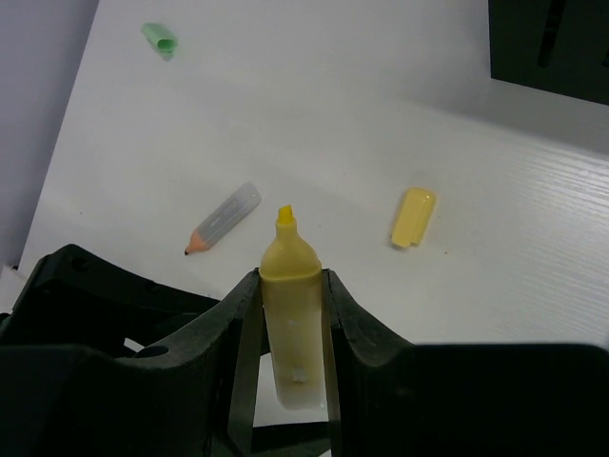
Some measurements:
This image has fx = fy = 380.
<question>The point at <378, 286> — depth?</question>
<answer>29.7 cm</answer>
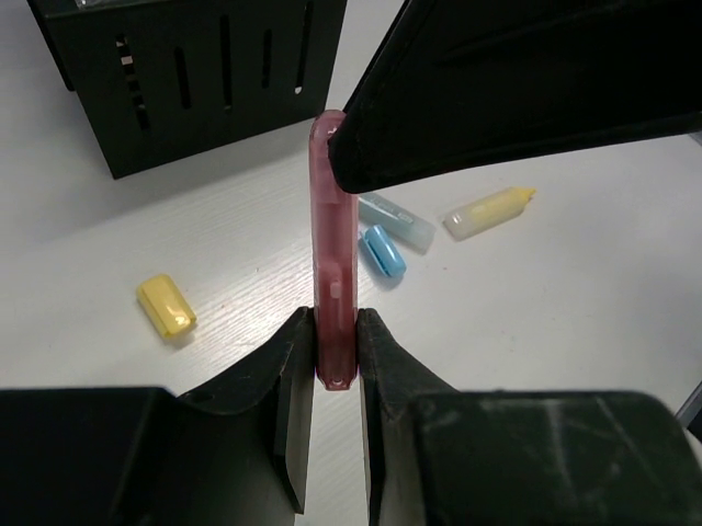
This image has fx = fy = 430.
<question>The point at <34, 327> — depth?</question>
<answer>26.2 cm</answer>
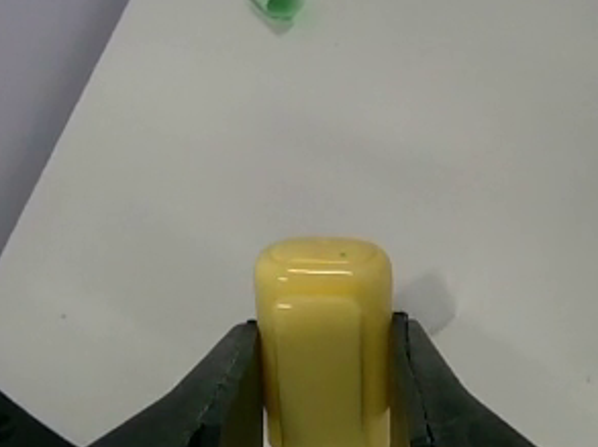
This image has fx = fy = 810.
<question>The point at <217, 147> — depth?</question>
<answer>48.3 cm</answer>
